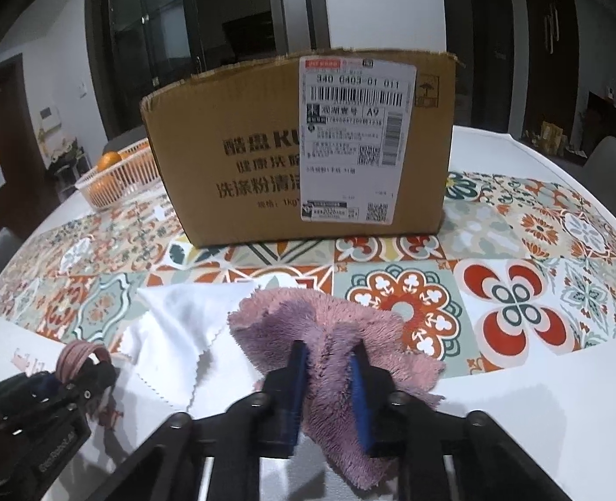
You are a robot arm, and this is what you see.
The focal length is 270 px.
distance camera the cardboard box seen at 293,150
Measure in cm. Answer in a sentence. Its depth is about 17.9 cm.
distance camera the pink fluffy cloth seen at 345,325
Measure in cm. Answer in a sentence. Its depth is about 12.4 cm.
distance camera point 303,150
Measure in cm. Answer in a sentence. Its depth is about 17.9 cm.
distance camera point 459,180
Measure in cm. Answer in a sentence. Its depth is about 30.1 cm.
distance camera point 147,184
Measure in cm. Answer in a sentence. Its depth is about 45.2 cm.
